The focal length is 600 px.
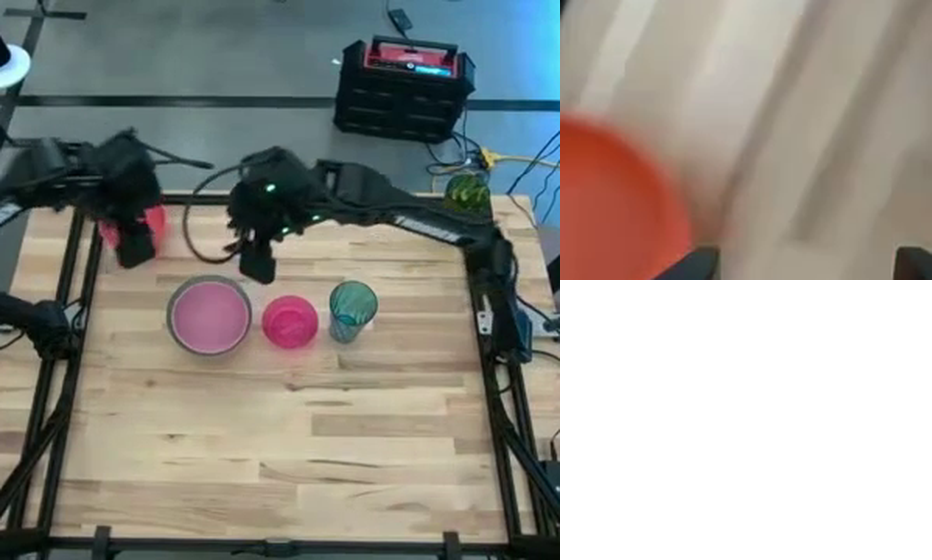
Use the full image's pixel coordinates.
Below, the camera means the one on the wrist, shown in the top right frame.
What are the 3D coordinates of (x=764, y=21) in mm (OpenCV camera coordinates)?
(11, -69, 355)

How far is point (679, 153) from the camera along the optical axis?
364 mm

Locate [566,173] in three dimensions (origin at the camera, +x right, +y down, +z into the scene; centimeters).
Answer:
(-10.9, 2.1, 36.5)

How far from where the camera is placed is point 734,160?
359 mm

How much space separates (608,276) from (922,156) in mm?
201

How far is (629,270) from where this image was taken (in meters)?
0.36

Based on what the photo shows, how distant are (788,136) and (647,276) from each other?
0.12 metres

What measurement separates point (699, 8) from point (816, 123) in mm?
97

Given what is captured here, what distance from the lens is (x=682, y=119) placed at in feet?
1.19

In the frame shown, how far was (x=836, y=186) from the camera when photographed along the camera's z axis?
13.73 inches

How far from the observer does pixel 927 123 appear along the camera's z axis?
0.34m

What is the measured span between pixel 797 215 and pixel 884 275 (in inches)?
2.40

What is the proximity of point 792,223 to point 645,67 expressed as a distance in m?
0.13

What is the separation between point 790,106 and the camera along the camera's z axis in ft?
1.16

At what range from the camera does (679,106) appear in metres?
0.36

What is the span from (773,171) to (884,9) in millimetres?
111

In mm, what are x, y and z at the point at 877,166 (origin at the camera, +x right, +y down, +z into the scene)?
(76, 15, 345)

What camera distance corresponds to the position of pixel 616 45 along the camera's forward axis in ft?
1.21
